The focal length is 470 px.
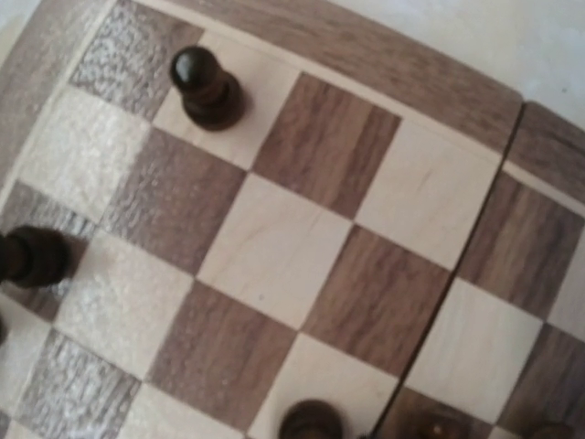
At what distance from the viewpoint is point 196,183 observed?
11.9 cm

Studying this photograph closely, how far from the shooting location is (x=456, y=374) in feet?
0.371

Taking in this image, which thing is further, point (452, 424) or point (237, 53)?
point (237, 53)

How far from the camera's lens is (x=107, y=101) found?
4.81 inches

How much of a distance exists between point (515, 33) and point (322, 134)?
3.45 inches

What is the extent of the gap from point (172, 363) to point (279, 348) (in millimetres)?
28

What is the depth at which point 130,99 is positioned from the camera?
0.400 ft

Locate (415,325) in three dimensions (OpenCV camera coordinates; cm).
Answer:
(3.2, 2.7, 11.5)

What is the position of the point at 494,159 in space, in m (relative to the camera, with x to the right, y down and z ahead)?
(0.055, -0.016, 0.118)

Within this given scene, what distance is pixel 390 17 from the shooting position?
0.487 ft

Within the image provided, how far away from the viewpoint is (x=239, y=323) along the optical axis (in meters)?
0.116

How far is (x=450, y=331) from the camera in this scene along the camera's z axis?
114 millimetres

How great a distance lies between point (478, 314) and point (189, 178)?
83mm

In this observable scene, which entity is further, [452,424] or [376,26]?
[376,26]

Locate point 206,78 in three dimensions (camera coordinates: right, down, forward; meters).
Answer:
(-0.017, -0.030, 0.096)

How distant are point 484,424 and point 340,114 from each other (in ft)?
0.297

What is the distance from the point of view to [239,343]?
11.5 centimetres

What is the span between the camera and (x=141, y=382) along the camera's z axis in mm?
115

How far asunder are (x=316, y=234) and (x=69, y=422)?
0.278ft

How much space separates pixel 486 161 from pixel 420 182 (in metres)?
0.020
